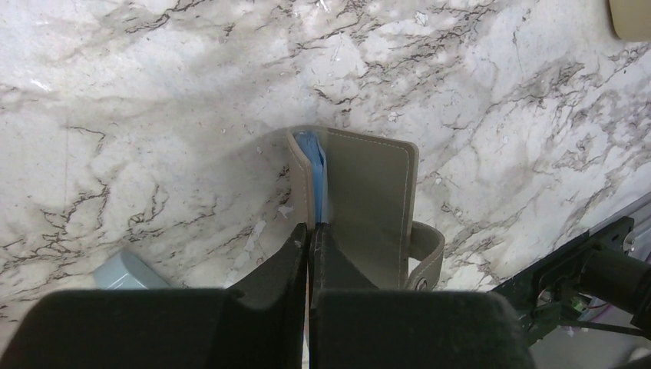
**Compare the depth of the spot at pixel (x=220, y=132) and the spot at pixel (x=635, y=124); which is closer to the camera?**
Going with the spot at pixel (x=220, y=132).

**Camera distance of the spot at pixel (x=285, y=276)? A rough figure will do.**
The spot at pixel (x=285, y=276) sits about 9 cm away.

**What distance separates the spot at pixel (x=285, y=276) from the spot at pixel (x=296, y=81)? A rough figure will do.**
approx 14 cm

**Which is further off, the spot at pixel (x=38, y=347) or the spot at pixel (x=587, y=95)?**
The more distant is the spot at pixel (x=587, y=95).

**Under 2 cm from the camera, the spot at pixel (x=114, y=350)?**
No.

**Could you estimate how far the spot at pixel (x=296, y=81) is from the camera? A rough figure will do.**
20 cm or so.

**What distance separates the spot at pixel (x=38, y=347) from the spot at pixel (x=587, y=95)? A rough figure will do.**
The distance is about 44 cm.

